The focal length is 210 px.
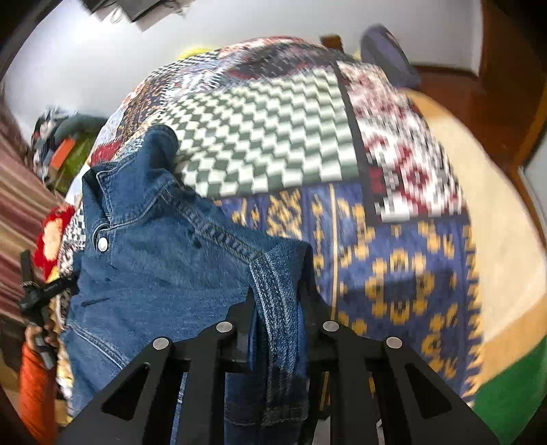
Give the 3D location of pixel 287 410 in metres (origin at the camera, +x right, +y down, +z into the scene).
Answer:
(0.006, 0.100, 0.085)

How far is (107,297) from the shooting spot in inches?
6.04

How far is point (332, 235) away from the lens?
5.29 inches

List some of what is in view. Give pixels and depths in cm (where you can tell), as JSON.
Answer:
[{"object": "bedspread", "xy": [273, 136], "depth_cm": 19.4}, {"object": "green rug", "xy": [506, 400]}]

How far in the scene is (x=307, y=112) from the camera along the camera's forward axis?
193 mm

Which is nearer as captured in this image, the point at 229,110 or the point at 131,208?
the point at 131,208

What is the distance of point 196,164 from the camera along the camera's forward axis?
20.1cm

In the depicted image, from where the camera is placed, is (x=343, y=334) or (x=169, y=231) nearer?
(x=343, y=334)

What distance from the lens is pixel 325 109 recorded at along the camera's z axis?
0.187m

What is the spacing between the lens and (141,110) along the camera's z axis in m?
0.394

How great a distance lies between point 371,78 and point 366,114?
0.331 ft

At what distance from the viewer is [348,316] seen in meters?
0.114

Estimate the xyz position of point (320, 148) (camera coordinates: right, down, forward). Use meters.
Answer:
(0.037, -0.069, 0.165)

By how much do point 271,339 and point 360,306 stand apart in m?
0.058

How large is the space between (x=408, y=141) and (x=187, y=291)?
20.8 centimetres

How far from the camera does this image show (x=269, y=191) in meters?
0.166

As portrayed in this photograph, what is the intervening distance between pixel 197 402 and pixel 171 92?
0.569 metres
